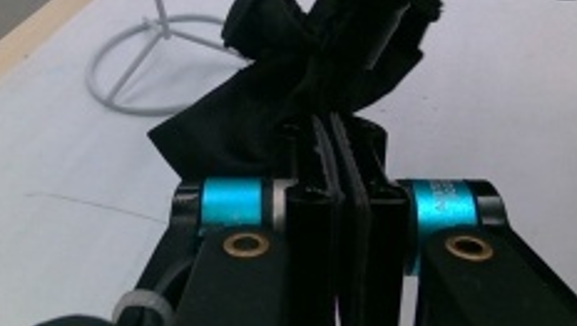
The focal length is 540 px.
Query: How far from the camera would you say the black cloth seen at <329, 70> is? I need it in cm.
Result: Roughly 9.3 centimeters.
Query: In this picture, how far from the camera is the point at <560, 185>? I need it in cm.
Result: I'd say 32.2 centimeters.
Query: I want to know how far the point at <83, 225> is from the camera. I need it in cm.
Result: I'd say 31.9 centimeters.
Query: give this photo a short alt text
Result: robot gripper with blue cylinders in front of crumpled black fabric on a white surface.
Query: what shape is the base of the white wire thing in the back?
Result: it's a round ring.
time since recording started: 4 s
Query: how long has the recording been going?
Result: 4 seconds
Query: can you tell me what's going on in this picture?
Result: a black gripper with bright blue parts has its jaws close together next to some bunched-up black fabric, with a white wire stand behind on a pale surface.
